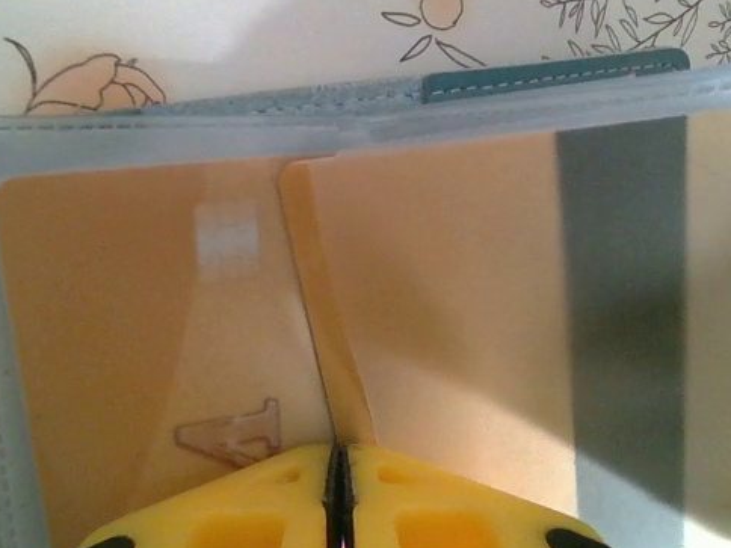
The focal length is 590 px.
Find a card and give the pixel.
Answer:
(443, 316)

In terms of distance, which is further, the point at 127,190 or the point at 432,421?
the point at 432,421

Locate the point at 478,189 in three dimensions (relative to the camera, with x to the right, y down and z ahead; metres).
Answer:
(0.019, -0.015, 0.102)

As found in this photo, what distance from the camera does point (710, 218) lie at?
5.15 inches

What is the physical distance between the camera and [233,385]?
88mm

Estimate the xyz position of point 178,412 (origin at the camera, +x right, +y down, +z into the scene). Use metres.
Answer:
(-0.027, 0.020, 0.085)

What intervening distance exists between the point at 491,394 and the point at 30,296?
0.078 metres

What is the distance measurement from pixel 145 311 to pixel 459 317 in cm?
5.3

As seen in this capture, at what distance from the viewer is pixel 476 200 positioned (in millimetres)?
102

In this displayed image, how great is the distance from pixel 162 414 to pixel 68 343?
0.056ft

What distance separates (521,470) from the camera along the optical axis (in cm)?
11.6

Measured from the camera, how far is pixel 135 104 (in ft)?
0.249

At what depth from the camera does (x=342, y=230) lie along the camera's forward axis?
92 mm

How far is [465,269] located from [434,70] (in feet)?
0.112

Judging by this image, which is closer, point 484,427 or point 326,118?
point 326,118

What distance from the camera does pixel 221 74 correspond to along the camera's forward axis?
81mm

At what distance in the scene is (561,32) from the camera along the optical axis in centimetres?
11.0
